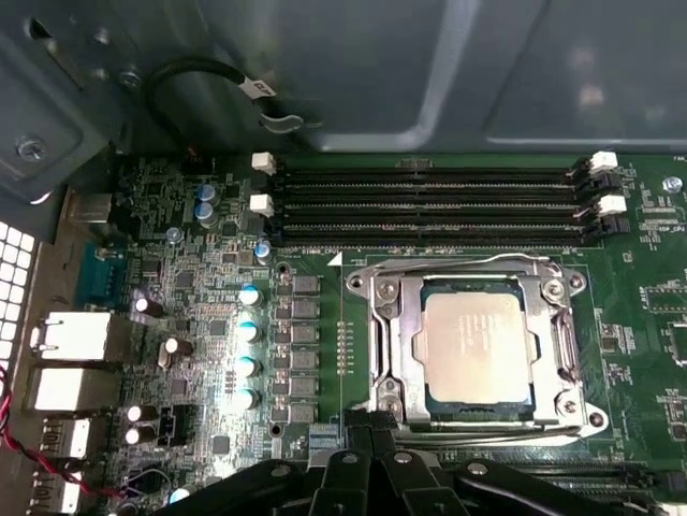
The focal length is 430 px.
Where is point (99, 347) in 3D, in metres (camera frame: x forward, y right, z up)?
(0.149, -0.086, -0.030)

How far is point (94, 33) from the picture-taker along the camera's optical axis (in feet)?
0.44

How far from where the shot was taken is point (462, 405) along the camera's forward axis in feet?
0.54

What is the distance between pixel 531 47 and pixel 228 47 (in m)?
0.10

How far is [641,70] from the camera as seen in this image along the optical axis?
151mm

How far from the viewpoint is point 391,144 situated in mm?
200

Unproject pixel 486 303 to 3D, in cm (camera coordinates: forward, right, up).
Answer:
(17.2, 5.8, -1.6)

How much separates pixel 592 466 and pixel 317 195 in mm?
155

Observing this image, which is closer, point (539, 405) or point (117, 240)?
point (539, 405)

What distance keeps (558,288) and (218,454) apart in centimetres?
15.3

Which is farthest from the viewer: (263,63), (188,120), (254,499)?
(188,120)

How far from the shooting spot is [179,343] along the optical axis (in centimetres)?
16.8

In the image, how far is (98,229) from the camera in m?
0.17

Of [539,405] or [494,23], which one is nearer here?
[494,23]

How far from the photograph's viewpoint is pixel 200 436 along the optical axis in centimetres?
16.7

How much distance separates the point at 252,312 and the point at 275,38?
105 millimetres

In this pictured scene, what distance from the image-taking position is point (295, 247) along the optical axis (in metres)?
0.19

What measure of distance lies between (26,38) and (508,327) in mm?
182

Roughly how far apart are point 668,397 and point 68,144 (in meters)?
0.24

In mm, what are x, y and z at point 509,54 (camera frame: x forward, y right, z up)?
(145, 57, 72)

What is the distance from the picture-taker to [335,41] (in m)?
0.14

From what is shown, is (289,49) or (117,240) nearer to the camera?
(289,49)

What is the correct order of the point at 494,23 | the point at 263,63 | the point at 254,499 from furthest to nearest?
the point at 263,63, the point at 494,23, the point at 254,499
